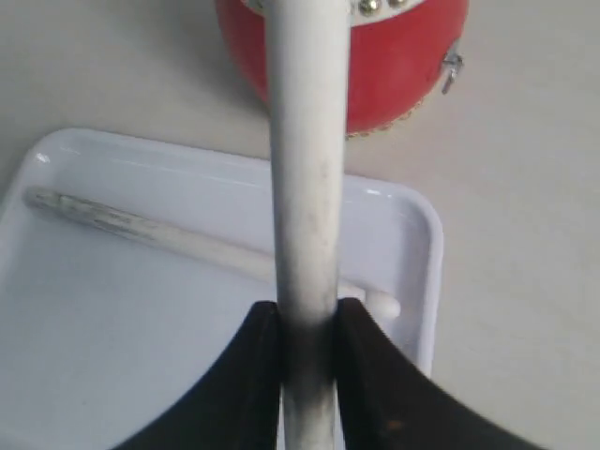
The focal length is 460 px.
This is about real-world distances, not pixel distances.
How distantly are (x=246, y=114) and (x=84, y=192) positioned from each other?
0.378ft

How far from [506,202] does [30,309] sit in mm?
282

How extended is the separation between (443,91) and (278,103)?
0.233 meters

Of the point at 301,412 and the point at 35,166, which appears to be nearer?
the point at 301,412

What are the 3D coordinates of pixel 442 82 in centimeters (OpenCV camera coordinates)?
(9.5, -8.1, 30.5)

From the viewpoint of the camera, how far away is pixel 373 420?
0.221 feet

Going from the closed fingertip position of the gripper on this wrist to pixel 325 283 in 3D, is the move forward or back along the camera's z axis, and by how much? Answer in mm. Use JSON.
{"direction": "back", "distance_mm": 23}

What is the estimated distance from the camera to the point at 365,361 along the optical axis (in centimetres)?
8.6

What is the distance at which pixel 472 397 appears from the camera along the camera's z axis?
0.746ft

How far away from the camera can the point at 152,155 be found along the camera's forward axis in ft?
0.989

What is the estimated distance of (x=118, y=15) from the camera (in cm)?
36.1

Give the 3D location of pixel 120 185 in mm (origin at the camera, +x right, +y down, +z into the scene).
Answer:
(-114, -13, 297)

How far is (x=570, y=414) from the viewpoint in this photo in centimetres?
22.0

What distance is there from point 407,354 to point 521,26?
0.774 feet

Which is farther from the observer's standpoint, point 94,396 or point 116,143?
point 116,143

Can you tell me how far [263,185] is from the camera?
0.934ft

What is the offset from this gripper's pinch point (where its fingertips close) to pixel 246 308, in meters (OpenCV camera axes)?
(-0.031, 0.023, 0.136)

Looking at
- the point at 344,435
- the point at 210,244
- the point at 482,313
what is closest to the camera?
the point at 344,435

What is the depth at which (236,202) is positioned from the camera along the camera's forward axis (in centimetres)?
28.3

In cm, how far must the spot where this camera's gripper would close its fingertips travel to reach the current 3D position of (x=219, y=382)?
4.2

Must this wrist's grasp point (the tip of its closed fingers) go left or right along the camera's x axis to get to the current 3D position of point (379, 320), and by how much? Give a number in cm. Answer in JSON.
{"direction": "right", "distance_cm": 4.1}

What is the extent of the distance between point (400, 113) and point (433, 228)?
73mm

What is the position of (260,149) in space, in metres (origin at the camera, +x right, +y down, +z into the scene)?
(-0.025, -0.037, 0.299)

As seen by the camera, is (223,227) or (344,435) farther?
(223,227)

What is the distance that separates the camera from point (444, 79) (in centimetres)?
30.5

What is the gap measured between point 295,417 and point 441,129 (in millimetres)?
223

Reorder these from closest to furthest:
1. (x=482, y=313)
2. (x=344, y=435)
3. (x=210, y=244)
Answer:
(x=344, y=435) → (x=482, y=313) → (x=210, y=244)
